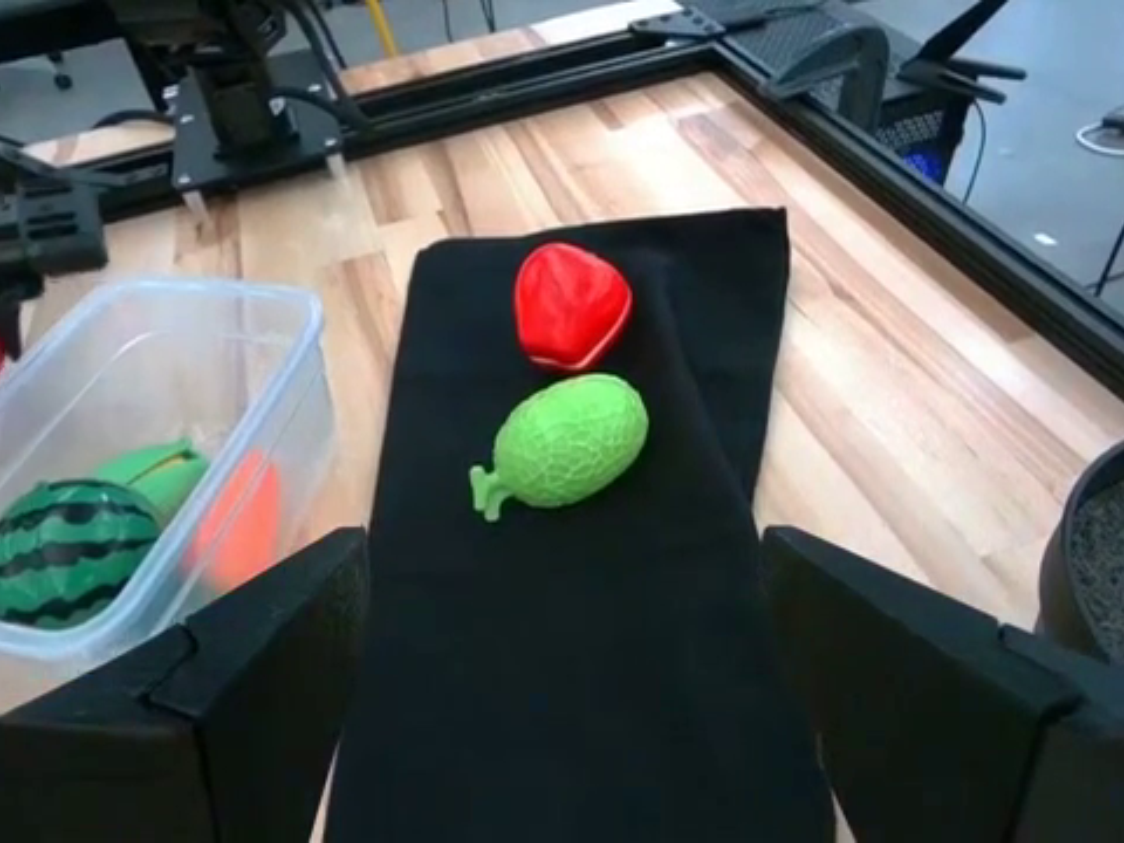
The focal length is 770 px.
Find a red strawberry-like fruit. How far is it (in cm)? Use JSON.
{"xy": [574, 300], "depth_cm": 36.4}
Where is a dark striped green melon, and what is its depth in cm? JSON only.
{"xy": [71, 539], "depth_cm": 25.3}
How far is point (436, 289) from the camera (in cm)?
44.4
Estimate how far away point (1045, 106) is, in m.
2.047
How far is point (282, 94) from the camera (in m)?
0.555
